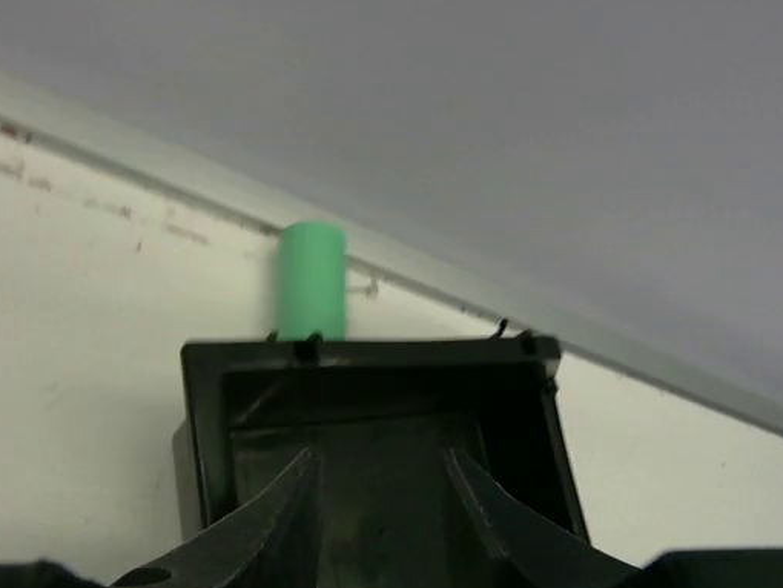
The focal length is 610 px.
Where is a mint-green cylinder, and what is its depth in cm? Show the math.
Pixel: (312, 246)
Edges: (278, 280), (344, 280)
Size in pixels = 344 − 278 = 66 px
Real size ≈ 2.7 cm
Distance = focal length × real size ÷ size in pixels = 610 × 2.7 ÷ 66 = 25.0 cm
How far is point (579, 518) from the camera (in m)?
0.249
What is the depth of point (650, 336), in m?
0.383
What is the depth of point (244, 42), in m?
0.249
